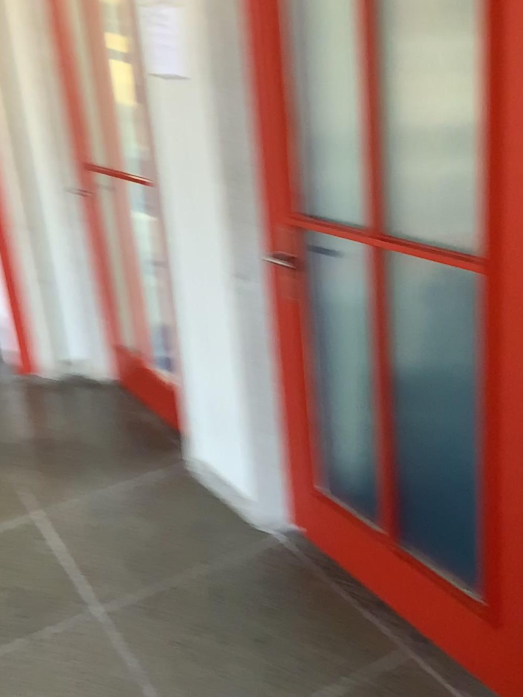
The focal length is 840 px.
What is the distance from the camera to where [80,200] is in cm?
377

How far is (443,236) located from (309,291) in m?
0.79

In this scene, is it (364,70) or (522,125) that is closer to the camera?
(522,125)

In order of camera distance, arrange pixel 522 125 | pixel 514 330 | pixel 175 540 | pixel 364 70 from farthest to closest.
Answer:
pixel 175 540, pixel 364 70, pixel 514 330, pixel 522 125

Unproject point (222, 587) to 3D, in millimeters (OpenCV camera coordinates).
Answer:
(-118, 728, 2582)

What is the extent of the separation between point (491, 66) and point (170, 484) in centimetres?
208

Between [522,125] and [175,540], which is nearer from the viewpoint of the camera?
[522,125]

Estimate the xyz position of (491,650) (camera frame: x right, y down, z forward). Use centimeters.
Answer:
(54, 71, 197)

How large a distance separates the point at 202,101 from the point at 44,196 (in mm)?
1831

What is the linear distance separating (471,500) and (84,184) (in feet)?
7.88

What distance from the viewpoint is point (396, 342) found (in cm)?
207

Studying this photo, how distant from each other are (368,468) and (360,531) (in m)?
0.21

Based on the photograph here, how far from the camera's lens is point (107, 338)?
3.85 metres

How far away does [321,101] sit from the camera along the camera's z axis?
6.83 feet

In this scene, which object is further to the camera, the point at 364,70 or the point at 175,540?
the point at 175,540

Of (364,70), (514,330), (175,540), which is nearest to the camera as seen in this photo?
(514,330)

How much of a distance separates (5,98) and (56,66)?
1.35 ft

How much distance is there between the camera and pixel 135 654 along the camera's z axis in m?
2.33

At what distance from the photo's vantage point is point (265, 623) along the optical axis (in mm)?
2410

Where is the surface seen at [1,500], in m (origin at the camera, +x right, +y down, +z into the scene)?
(-0.97, 0.57, 3.19)

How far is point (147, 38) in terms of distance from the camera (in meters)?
2.56

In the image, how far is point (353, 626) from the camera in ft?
7.73

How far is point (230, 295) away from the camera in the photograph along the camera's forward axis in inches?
102
